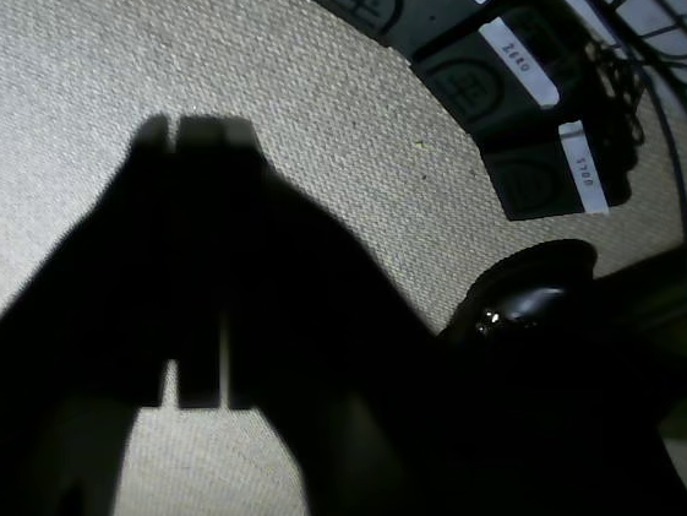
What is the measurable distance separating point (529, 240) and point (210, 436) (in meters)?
0.644

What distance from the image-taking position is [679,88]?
572 millimetres

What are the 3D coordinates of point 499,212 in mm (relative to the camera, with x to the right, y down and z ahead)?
(159, -50, 753)

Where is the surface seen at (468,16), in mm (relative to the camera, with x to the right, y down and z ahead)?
(100, -199, 565)

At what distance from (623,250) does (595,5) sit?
319 mm

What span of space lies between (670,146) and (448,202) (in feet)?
0.666

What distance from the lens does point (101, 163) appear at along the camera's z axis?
73.6cm

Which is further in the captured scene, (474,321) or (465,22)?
(474,321)

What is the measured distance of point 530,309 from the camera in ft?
2.627

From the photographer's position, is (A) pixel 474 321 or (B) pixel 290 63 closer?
(B) pixel 290 63

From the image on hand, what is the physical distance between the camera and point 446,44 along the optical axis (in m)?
0.588

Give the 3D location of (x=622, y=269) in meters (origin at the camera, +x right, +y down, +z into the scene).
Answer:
(0.291, 0.008, 0.793)

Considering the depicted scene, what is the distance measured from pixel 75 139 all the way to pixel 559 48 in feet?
1.615

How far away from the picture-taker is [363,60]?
0.628m

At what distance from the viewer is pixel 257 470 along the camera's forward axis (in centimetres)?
120.4

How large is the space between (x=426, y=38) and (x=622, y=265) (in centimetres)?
35.5

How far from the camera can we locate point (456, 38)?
1.907 feet

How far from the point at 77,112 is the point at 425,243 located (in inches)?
16.34

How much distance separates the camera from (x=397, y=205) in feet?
2.473

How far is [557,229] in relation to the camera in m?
0.762
